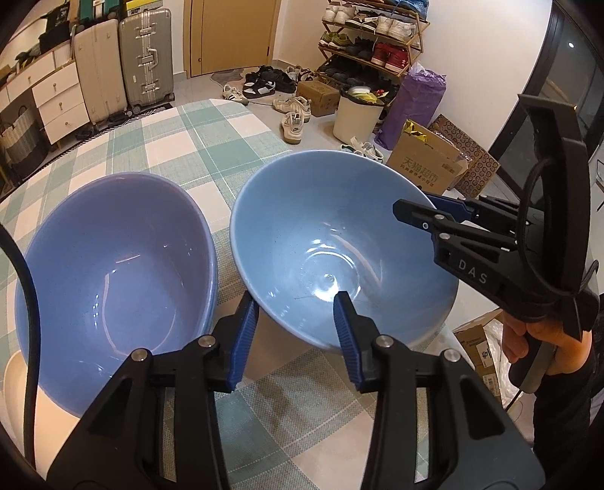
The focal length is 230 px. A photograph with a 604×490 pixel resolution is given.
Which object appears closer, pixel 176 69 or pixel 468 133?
pixel 468 133

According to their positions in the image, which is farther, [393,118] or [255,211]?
[393,118]

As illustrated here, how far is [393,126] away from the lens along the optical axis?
1.219 meters

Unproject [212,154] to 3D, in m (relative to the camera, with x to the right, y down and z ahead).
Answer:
(-0.124, -0.121, 0.315)

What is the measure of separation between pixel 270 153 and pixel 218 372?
0.322 metres

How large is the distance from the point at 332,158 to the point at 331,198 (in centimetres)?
3.4

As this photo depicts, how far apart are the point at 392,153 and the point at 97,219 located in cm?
109.3

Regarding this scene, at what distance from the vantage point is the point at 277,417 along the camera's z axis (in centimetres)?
14.5

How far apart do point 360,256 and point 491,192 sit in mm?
1725

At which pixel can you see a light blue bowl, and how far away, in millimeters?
(340, 241), 199 millimeters

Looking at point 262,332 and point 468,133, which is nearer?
point 262,332

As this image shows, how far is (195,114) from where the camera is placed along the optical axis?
379mm

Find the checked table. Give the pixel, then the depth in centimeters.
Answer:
(211, 151), 31.9 centimeters

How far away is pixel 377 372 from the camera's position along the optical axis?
6.2 cm

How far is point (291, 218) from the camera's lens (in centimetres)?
18.6

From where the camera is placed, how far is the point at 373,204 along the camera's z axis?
7.35 inches

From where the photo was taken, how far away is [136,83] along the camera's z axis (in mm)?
1011

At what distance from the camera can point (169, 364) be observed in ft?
0.203

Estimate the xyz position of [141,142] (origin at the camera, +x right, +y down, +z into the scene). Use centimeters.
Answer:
(-26.5, -16.0, 30.9)
